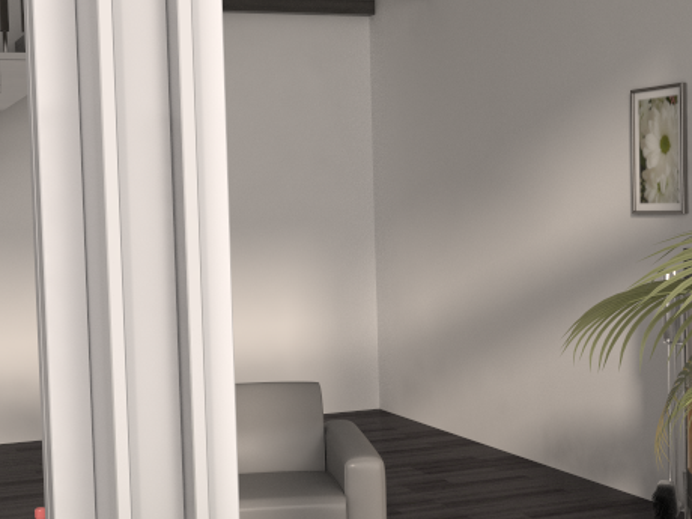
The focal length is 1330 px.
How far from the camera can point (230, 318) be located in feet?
5.70

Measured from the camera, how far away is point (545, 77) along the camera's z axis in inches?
274

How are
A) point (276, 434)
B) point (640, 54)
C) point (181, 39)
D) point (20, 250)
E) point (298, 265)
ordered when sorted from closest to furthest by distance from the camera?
point (181, 39)
point (276, 434)
point (640, 54)
point (20, 250)
point (298, 265)

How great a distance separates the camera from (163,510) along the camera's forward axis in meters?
1.71

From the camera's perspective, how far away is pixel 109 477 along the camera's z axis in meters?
1.67

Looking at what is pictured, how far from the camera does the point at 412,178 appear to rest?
28.0 ft

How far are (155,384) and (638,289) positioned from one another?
7.21 ft

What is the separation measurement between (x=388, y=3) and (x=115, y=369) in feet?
24.2

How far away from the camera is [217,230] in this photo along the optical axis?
5.67 ft

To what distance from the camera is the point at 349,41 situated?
9.04 metres

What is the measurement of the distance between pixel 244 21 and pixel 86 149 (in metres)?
7.19

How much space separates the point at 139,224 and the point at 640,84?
4.85 metres

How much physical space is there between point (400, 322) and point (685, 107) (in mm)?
3331

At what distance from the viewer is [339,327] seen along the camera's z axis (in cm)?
907

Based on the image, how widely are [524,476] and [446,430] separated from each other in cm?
141

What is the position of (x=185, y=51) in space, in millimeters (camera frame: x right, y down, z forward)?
(-198, -256, 1651)

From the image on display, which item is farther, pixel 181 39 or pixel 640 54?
pixel 640 54

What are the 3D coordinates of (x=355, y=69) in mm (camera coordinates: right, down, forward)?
(66, -1284, 9057)

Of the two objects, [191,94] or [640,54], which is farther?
[640,54]

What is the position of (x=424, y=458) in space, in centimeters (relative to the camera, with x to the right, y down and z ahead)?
(44, 111, 742)

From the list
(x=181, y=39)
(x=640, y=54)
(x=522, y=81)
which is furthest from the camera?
(x=522, y=81)

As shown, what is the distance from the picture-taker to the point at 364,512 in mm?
4750

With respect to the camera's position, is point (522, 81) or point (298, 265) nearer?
point (522, 81)
